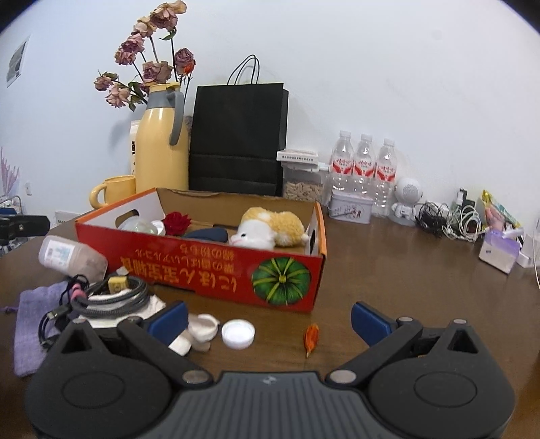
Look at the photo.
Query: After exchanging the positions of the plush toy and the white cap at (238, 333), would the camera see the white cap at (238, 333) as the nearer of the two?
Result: No
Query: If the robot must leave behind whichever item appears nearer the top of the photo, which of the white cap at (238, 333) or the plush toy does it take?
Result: The white cap
